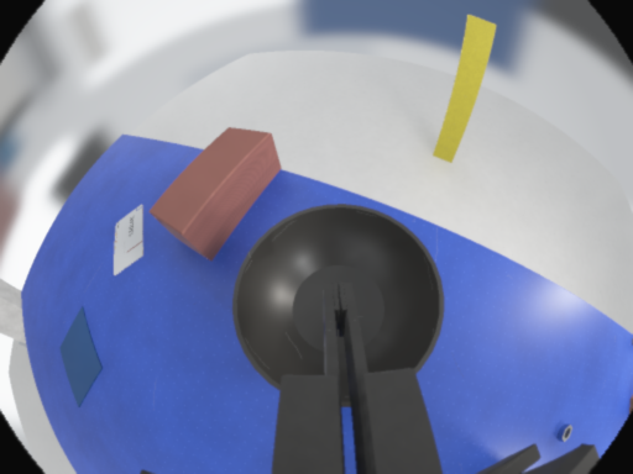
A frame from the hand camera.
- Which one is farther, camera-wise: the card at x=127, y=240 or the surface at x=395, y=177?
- the surface at x=395, y=177
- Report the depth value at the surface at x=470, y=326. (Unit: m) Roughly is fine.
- about 0.13 metres
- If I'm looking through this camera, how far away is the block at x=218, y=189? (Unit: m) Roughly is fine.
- about 0.16 metres
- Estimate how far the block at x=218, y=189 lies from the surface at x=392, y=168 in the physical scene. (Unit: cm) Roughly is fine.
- about 155 centimetres
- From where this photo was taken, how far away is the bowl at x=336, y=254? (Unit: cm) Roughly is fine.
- about 16 centimetres
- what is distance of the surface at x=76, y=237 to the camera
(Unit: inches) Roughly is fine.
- about 9 inches
